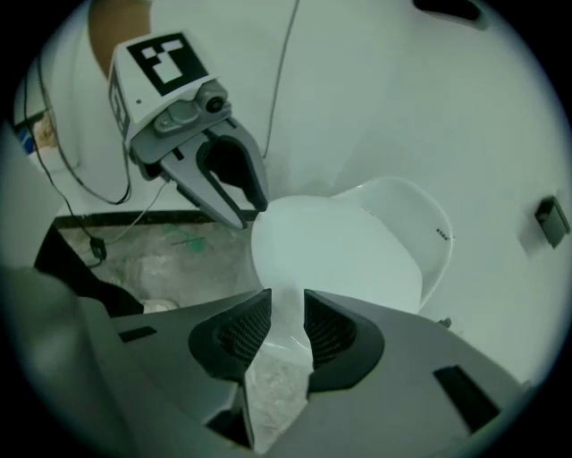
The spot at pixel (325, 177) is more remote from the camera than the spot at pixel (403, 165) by 0.285 meters.
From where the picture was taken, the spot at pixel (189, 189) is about 0.098 meters away.
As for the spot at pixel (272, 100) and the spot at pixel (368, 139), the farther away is the spot at pixel (368, 139).
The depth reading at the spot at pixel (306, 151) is 0.667 meters.
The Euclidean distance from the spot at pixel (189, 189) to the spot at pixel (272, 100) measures 0.575 meters.
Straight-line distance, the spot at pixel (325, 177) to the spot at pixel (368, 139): 0.386 meters.
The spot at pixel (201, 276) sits 0.497 meters from the camera.
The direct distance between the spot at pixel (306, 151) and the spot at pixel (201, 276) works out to 0.788 meters.
